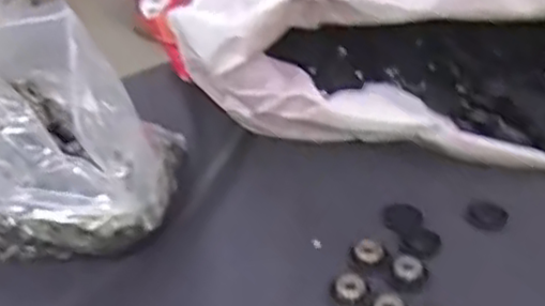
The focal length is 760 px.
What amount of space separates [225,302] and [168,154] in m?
0.192

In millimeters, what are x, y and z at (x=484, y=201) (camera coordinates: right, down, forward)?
(183, 42, 655)

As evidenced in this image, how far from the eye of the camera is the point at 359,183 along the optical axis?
68.4 centimetres

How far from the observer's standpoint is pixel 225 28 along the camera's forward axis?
0.647 meters

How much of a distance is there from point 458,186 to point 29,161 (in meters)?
0.370

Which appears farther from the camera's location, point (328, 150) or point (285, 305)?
point (328, 150)

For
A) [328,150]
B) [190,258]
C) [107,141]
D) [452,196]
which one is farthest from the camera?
[328,150]

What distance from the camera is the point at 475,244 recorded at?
0.605m

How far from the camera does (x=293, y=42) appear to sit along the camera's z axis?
0.748 meters

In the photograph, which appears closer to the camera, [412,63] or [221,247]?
[221,247]

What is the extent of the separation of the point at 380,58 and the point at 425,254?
24.2 centimetres

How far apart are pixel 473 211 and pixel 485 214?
1.0cm

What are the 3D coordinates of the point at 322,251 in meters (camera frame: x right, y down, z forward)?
(0.040, 0.079, 0.606)

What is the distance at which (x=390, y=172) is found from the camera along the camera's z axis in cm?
70.3

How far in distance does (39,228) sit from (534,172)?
1.412ft

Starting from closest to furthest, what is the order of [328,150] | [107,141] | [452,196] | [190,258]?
[107,141] < [190,258] < [452,196] < [328,150]

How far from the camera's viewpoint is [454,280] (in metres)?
0.571

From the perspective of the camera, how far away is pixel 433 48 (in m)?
0.755

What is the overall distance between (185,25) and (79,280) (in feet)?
0.820

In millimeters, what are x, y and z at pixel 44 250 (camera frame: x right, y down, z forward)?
(-186, 80, 615)

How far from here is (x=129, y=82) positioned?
2.794 ft

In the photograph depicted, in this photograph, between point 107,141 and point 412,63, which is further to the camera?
point 412,63

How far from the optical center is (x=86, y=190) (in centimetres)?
58.3
